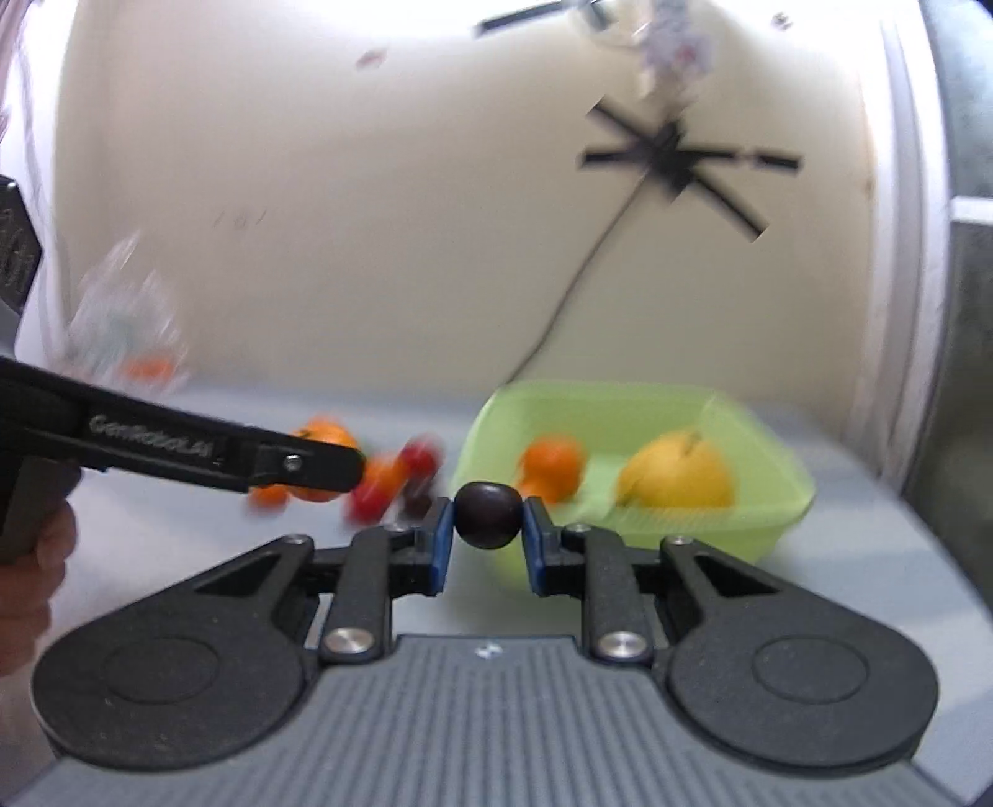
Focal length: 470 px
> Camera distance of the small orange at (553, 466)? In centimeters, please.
27.5 cm.
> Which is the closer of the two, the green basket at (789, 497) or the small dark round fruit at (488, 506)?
The small dark round fruit.
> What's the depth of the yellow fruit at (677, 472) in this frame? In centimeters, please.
21.2 cm.
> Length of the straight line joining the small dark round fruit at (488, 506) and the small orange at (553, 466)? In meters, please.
0.146 m.
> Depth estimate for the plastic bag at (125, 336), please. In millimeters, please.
522 mm.
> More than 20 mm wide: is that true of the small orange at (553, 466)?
Yes.
